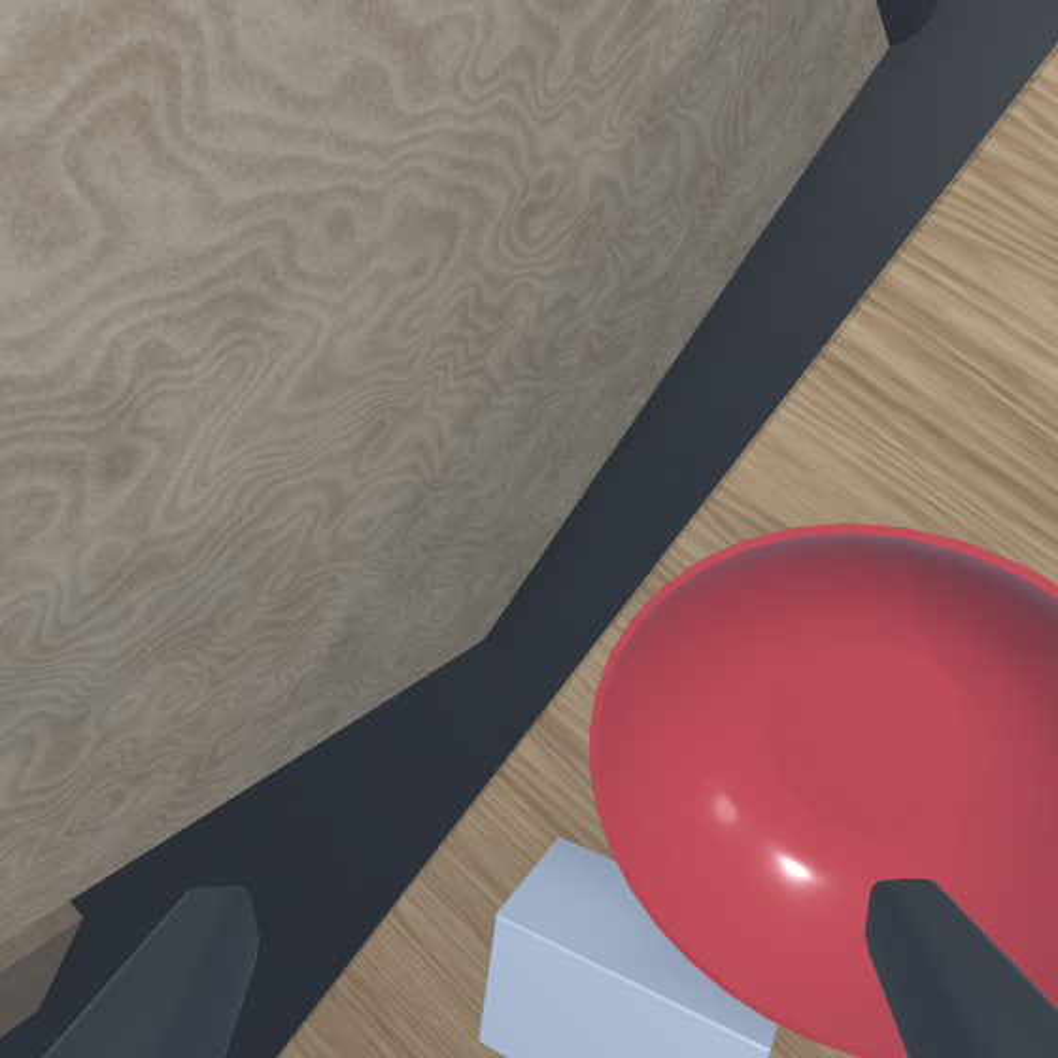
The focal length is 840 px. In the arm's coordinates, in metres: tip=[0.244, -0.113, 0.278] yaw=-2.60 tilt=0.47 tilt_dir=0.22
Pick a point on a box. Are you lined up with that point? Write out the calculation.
Box: at (601, 975)
Going straight down, the gripper lands at: (816, 551)
Gap right in the picture ≈ -0.065 m
Gap up in the picture ≈ -0.158 m
Picture right, in the arm's axes = (cos(yaw), sin(yaw)) = (cos(-2.60), sin(-2.60)) = (-0.857, -0.516)
Picture up, in the arm's axes = (-sin(yaw), cos(yaw)) = (0.516, -0.857)
Move = gap right * picture right + gap up * picture up = -0.065 * (-0.857, -0.516) + (-0.158) * (0.516, -0.857) = (-0.026, 0.169) m
Target = tip + move = (0.244, -0.113) + (-0.026, 0.169) = (0.218, 0.056) m
Length of the move = sqrt((-0.026)^2 + 0.169^2) = 0.171 m
Lined up (within 0.02 m)? 0.171 >= 0.02, so no
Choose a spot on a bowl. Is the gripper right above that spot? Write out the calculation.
Bowl: at (834, 762)
Going straight down, the gripper lands at: (816, 551)
Gap right in the picture ≈ 0.005 m
Gap up in the picture ≈ -0.086 m
Picture right, in the arm's axes = (cos(yaw), sin(yaw)) = (cos(-2.60), sin(-2.60)) = (-0.857, -0.516)
Picture up, in the arm's axes = (-sin(yaw), cos(yaw)) = (0.516, -0.857)
Move = gap right * picture right + gap up * picture up = 0.005 * (-0.857, -0.516) + (-0.086) * (0.516, -0.857) = (-0.049, 0.071) m
Target = tip + move = (0.244, -0.113) + (-0.049, 0.071) = (0.195, -0.042) m
Length of the move = sqrt((-0.049)^2 + 0.071^2) = 0.086 m
Lined up (within 0.02 m)? 0.086 >= 0.02, so no
